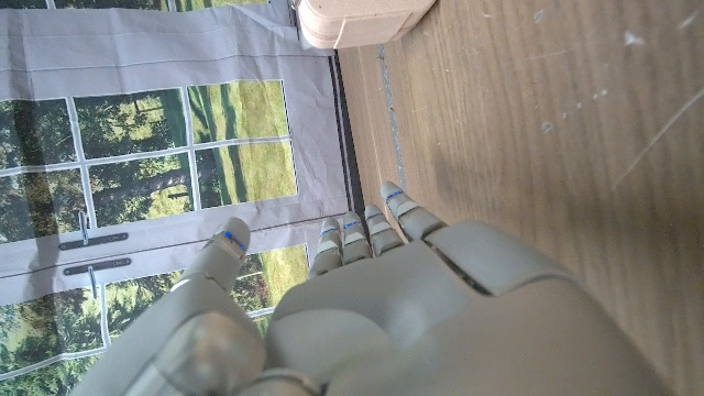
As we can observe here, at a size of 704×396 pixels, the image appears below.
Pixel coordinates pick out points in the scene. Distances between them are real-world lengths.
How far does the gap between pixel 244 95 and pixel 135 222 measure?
31.5 cm

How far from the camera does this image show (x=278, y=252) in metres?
0.524

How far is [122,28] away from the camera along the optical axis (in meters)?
0.483

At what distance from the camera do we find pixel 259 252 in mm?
516

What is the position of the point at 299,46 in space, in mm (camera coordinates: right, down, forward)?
(-103, -319, 545)

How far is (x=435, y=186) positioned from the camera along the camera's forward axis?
233 mm

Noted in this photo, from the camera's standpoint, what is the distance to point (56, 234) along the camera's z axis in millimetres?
466

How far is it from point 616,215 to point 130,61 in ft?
2.318

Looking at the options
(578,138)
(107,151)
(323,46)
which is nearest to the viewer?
(578,138)

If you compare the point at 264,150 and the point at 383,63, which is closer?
the point at 383,63

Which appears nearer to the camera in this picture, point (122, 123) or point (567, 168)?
point (567, 168)

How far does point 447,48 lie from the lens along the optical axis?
0.588 feet

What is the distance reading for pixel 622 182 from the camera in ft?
0.308

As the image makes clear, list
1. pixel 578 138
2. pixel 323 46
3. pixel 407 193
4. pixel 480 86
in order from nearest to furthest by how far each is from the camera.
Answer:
pixel 578 138
pixel 480 86
pixel 323 46
pixel 407 193

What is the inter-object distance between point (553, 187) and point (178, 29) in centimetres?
66.8

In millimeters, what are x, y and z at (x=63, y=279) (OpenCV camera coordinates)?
(-538, 133, 468)

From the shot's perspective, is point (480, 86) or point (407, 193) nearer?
point (480, 86)

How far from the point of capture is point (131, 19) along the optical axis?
487 mm

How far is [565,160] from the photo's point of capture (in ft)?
0.368

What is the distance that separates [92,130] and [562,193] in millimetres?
700

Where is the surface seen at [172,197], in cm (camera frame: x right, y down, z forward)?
(-34.4, -1.1, 48.6)

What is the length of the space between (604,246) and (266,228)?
50.0 cm

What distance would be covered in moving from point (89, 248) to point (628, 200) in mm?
715
